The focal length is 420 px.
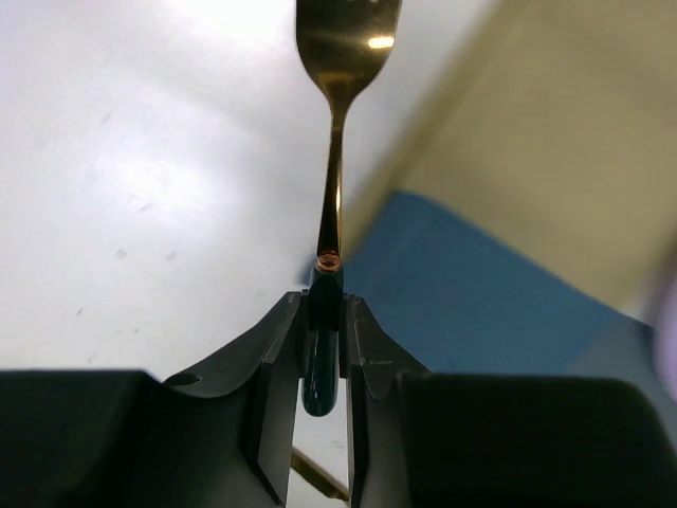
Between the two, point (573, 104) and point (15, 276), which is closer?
point (573, 104)

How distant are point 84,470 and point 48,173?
0.706ft

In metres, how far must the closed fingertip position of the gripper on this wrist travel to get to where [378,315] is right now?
0.095

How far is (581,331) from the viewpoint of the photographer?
0.810 feet

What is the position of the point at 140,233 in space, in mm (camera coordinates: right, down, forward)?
(-103, -13, 214)

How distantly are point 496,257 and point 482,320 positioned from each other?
0.041m

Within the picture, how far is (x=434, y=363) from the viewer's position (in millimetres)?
255

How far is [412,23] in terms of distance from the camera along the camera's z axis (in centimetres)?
17.4

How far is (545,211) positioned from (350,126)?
4.29 inches

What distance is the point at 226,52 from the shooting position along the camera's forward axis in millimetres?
177

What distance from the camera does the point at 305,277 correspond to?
0.747 ft

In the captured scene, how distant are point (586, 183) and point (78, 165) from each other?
24.9 centimetres

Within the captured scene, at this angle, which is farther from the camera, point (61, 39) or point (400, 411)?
point (61, 39)

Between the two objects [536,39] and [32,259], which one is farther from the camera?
[32,259]

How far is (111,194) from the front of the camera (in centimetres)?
20.4

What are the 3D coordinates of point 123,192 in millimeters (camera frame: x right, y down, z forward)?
(-106, -32, 204)

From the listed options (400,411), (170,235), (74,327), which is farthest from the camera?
(74,327)

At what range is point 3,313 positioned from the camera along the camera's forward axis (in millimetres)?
234

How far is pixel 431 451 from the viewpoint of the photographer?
0.031 meters

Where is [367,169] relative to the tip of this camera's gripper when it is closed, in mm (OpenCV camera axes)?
(20, -59, 52)

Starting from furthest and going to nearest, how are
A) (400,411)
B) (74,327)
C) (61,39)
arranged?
(74,327)
(61,39)
(400,411)

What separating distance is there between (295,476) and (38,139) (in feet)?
0.645

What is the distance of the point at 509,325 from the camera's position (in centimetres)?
24.3

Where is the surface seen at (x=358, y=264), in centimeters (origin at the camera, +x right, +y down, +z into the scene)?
(1.0, 0.3, 22.3)

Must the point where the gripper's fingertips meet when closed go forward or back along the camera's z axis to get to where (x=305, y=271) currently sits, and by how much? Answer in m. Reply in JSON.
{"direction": "forward", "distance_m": 0.077}

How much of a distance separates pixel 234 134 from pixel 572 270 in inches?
7.57

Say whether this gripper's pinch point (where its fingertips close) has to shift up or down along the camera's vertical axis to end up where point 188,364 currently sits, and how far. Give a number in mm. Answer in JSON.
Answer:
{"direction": "down", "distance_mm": 49}
